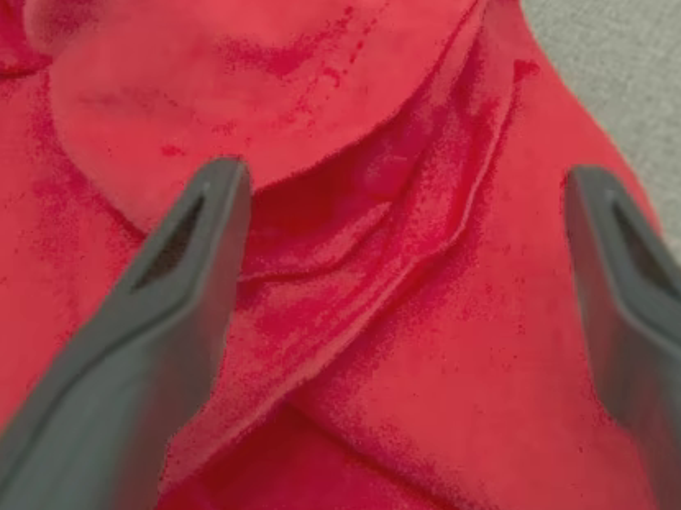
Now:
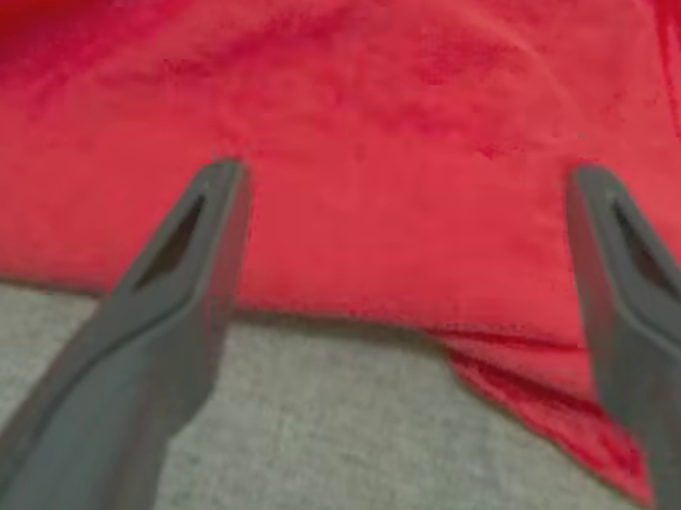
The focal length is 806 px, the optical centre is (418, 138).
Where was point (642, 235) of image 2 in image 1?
on the gripper
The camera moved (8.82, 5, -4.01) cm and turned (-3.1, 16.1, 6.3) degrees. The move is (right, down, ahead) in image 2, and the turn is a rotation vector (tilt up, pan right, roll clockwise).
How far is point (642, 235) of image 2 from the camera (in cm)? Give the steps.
Same point in image 1: it moves with the camera, so can't triangulate
Depth ≈ 9.1 cm
